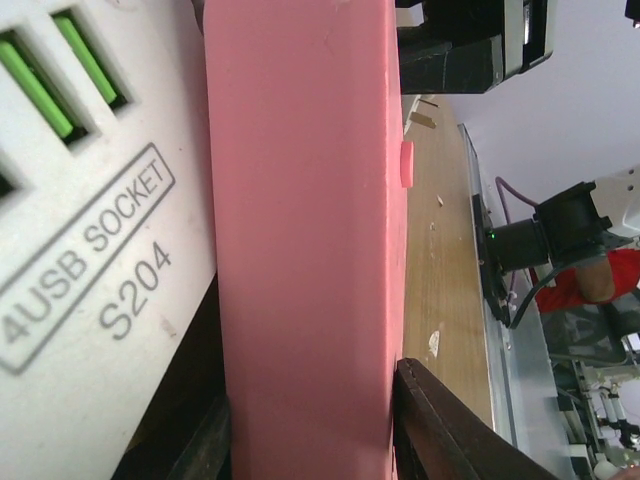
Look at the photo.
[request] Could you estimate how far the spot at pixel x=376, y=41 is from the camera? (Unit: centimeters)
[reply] About 6.3 centimeters
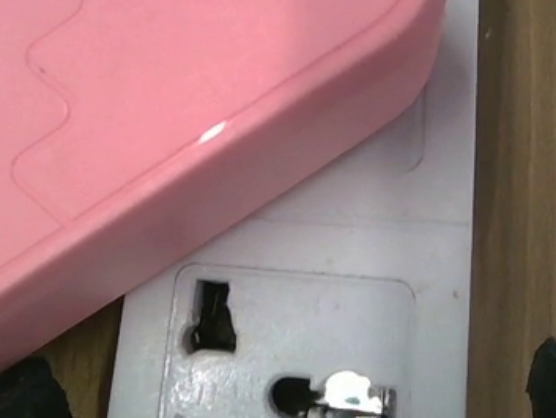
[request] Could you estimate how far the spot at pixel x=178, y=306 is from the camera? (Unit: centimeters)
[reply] About 9.7 centimeters
